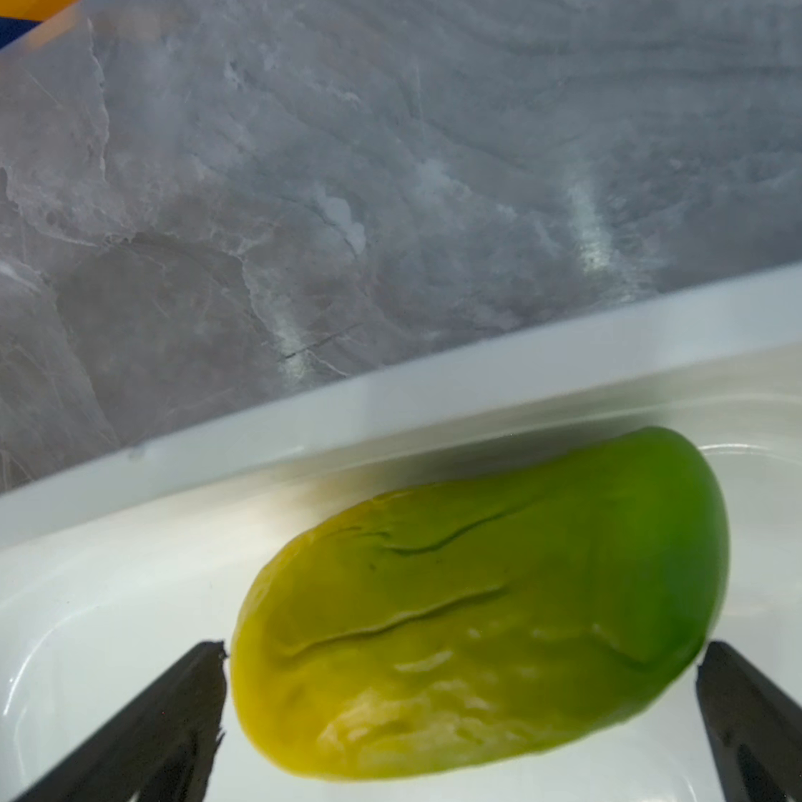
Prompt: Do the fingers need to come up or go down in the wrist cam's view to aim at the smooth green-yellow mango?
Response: up

